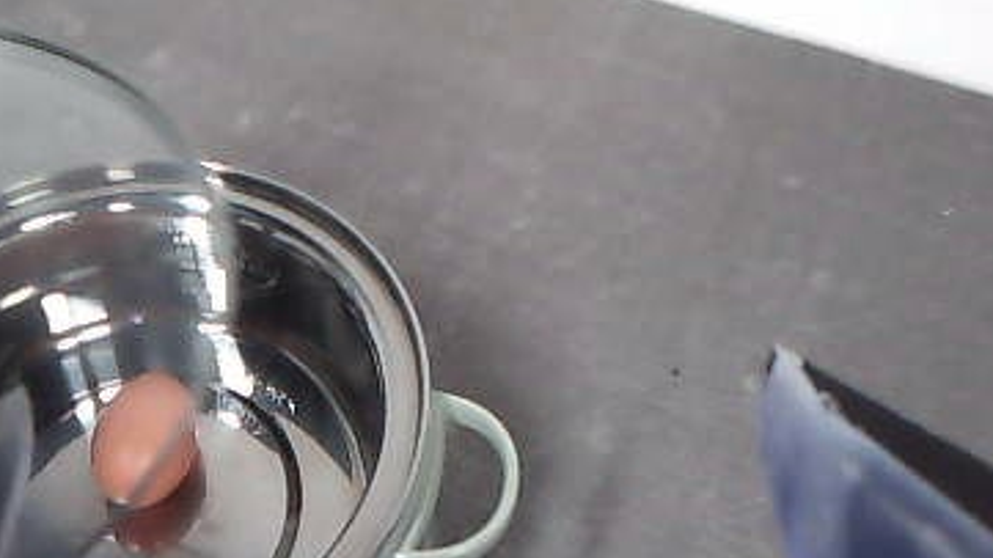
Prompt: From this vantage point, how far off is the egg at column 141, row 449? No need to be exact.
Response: about 20 inches

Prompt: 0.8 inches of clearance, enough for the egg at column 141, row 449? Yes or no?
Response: no

